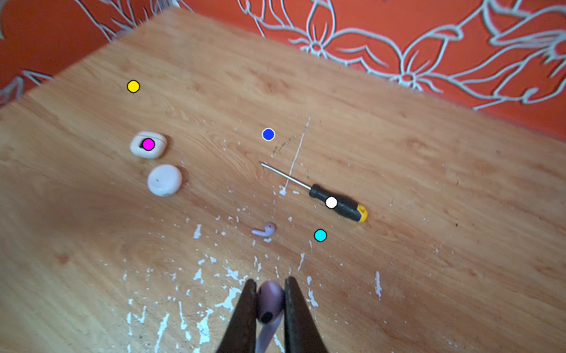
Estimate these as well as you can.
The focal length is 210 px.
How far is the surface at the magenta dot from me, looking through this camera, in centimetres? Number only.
33.2
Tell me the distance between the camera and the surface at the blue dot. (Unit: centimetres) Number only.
39.2
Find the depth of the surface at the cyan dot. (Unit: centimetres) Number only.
30.9
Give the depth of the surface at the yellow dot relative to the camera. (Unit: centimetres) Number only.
42.7
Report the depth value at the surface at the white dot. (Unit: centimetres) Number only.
31.6
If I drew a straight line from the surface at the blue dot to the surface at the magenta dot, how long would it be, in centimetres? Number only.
20.7
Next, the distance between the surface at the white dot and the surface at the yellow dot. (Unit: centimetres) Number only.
46.8
